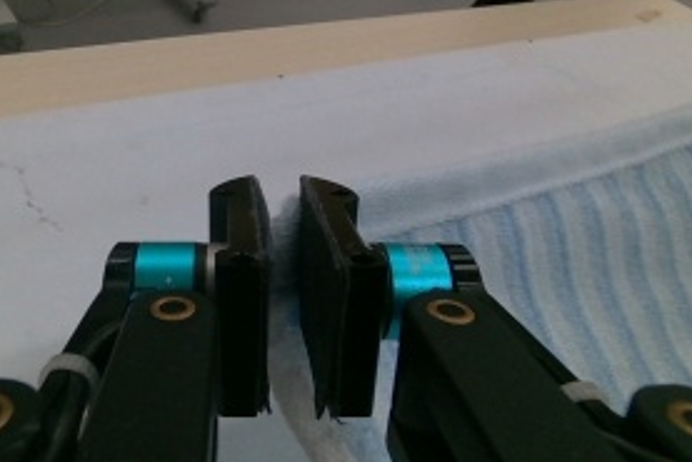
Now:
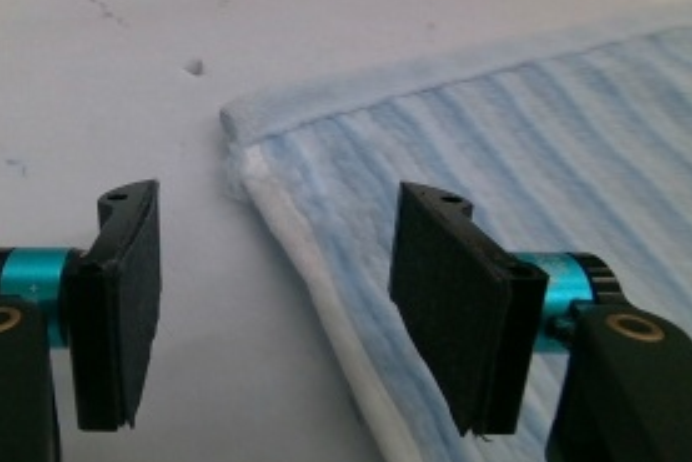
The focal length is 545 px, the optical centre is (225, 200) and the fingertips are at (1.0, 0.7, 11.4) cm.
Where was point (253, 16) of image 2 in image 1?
[170, 213]
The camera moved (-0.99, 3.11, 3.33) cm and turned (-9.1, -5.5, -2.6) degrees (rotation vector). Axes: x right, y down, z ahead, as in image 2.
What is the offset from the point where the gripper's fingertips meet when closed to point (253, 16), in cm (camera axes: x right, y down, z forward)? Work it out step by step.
In image 1: (170, 213)
Lens distortion: small
With the camera's turn undone = (170, 213) rotated by (9.1, 5.5, 2.6) degrees = (224, 125)
Disparity in y = 125 - 16 = 109 px
Pixels from centre = 125 - 200 = -75 px
Depth = (focal length * move down - pixels from centre * move ahead) / disparity = (545 * 3.11 - (-75) * 3.33) / 109 = (1694.95 - (-249.75)) / 109 = 1944.7 / 109 = 17.8 cm
Right of the camera = (x - centre x) * depth / focal length = (253 - 225) * 17.8 / 545 = 0.9 cm
Down from the camera = (y - centre y) * depth / focal length = (16 - 200) * 17.8 / 545 = -6.0 cm
Offset = (right, down, depth) - fingertips = (0.9, -6.0, 17.8) - (1.0, 0.7, 11.4) = (-0.1, -6.7, 6.4) cm
Is that point where the fingertips would close? no
